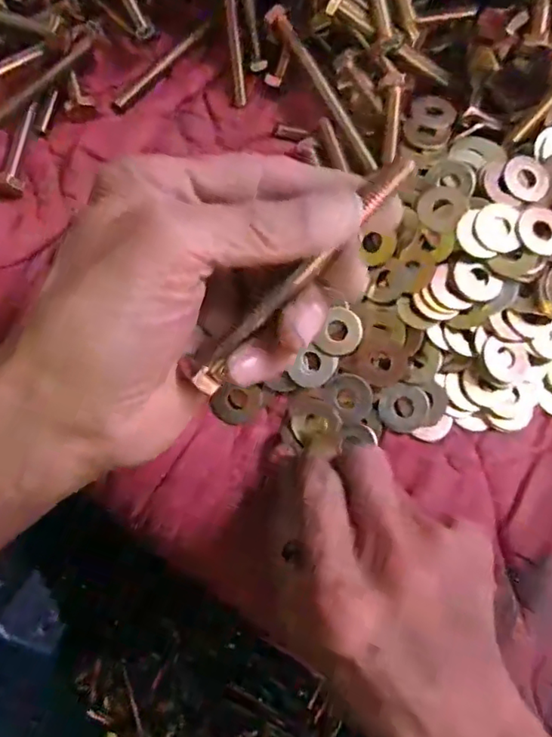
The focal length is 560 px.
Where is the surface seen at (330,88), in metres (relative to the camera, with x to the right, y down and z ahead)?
(0.030, -0.156, 0.300)

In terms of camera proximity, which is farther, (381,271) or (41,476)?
(381,271)

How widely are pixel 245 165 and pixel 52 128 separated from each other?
0.596ft

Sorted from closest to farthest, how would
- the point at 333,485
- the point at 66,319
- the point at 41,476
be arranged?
the point at 66,319, the point at 41,476, the point at 333,485

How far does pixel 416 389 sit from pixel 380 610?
0.12 meters

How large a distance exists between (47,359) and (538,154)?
10.47 inches

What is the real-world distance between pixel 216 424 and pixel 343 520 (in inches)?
3.52

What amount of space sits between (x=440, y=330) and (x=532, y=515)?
0.10 metres

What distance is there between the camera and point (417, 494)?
28.2 cm

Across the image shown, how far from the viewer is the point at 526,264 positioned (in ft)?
0.90

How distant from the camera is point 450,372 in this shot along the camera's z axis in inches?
11.31

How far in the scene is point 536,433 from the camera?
29.3 cm

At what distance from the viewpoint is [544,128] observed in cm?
28.8

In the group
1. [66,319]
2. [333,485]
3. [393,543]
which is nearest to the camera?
[66,319]

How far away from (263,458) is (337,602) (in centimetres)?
9.6

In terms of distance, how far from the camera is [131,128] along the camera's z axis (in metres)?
0.31

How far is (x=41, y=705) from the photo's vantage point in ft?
1.12

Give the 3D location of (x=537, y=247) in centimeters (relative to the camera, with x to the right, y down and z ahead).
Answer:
(12.8, -6.0, 27.3)

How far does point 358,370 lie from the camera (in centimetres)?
28.4

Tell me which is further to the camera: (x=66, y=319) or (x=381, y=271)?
(x=381, y=271)

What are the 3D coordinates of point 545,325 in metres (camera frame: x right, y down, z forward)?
(0.135, -0.022, 0.284)

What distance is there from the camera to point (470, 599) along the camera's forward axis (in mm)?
223

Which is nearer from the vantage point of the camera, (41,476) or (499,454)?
(41,476)
